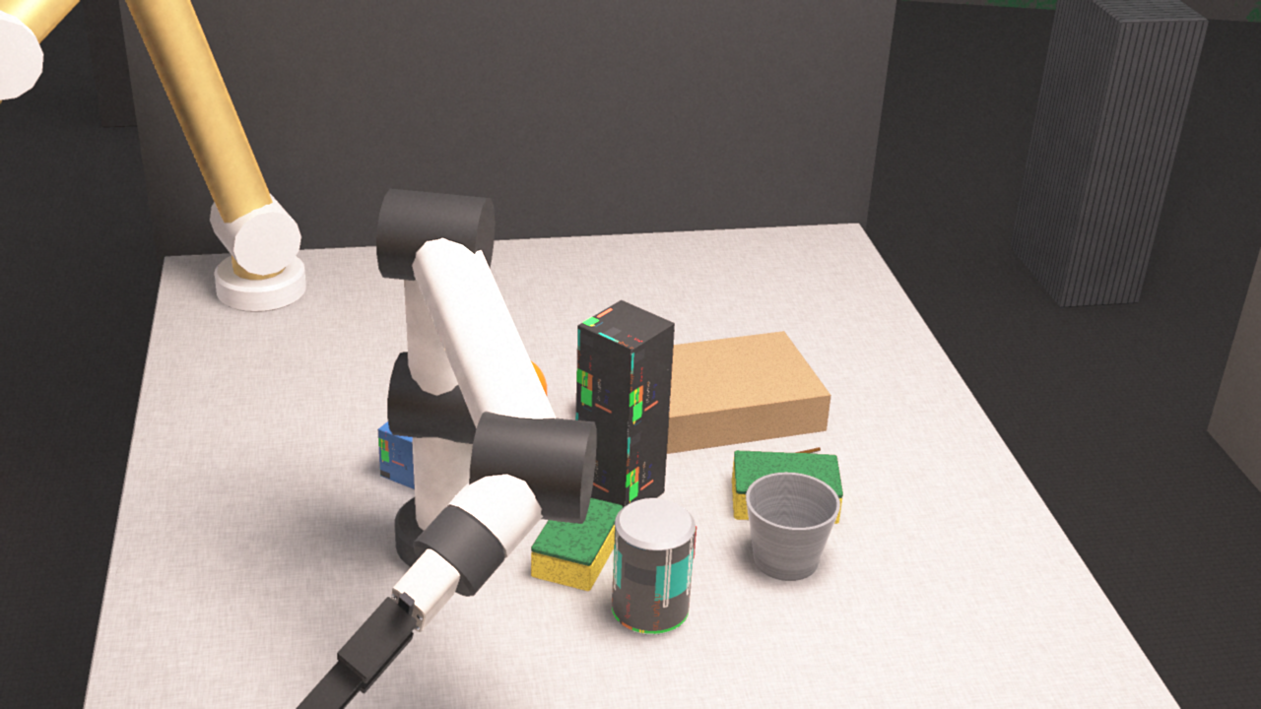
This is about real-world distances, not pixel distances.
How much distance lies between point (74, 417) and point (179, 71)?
1215 millimetres

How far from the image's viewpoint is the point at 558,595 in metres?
1.45

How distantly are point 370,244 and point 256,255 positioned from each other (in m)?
0.22

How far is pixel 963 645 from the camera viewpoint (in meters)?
1.41

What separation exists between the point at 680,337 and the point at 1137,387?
1421 mm

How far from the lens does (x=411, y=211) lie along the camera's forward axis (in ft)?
4.21

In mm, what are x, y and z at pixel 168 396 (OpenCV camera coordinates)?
(-527, 48, 1710)

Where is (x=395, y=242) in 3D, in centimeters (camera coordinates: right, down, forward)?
(-20.1, -9.6, 128.3)

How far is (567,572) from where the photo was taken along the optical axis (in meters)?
1.45

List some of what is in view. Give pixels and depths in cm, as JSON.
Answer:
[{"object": "cup", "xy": [792, 510], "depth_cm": 151.5}, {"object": "can", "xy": [652, 565], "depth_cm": 135.4}]

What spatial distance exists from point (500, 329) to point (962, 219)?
2.49 meters

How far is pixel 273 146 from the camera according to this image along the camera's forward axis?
193.4 cm

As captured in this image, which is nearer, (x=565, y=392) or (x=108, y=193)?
(x=565, y=392)

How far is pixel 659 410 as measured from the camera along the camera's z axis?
151.8cm

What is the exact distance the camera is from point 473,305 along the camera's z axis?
1.23 m

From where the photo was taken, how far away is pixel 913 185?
368.3cm

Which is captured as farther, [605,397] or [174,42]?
[174,42]
